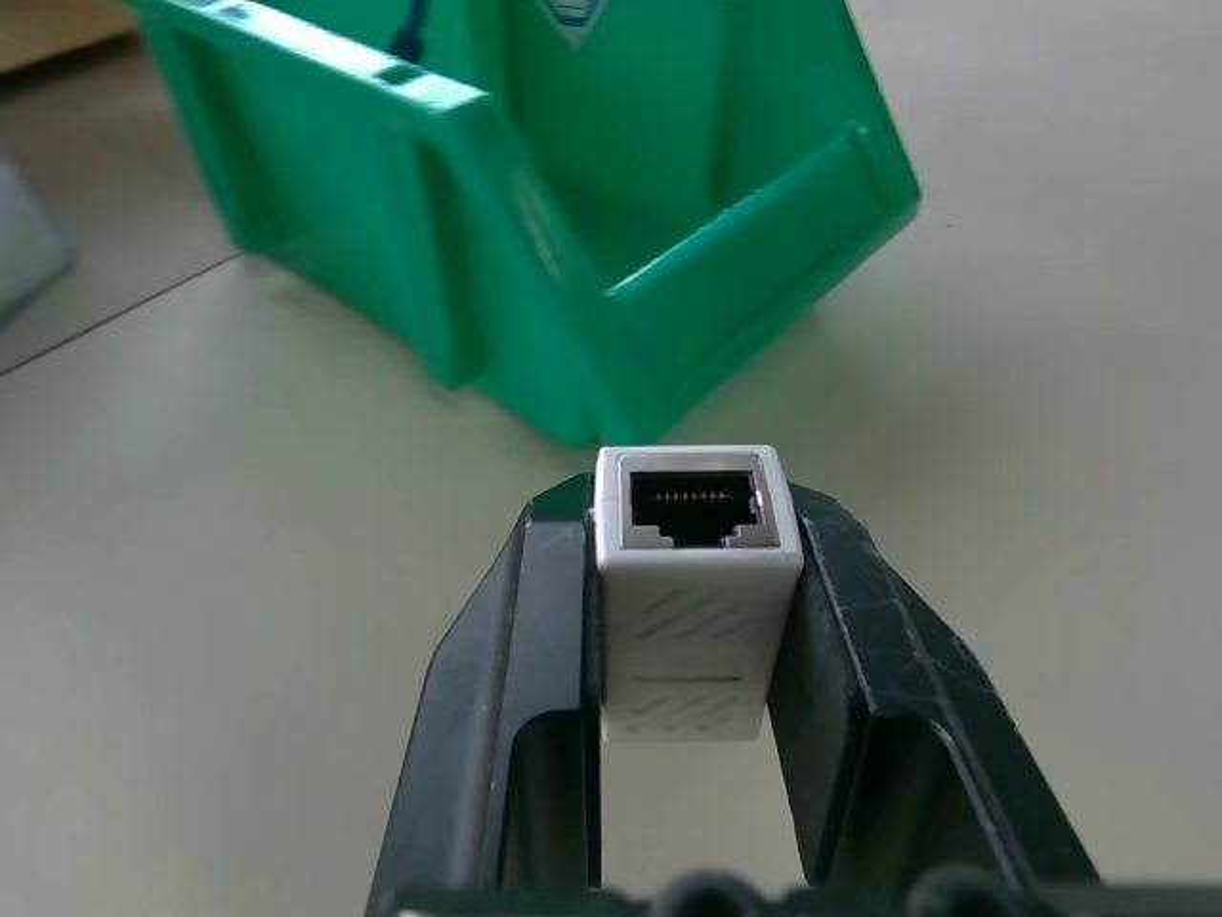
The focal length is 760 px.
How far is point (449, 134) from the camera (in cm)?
12.6
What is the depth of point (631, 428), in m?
0.140
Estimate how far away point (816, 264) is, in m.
0.167
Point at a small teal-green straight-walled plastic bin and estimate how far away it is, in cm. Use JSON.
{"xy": [493, 172], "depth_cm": 12.7}
